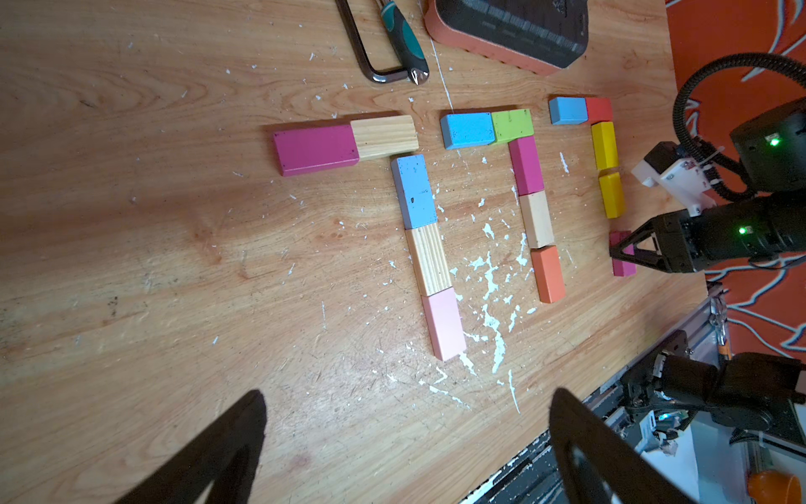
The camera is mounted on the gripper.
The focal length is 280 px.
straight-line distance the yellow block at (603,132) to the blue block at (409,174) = 31.9cm
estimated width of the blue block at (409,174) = 3.1cm
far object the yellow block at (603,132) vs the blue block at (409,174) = the yellow block
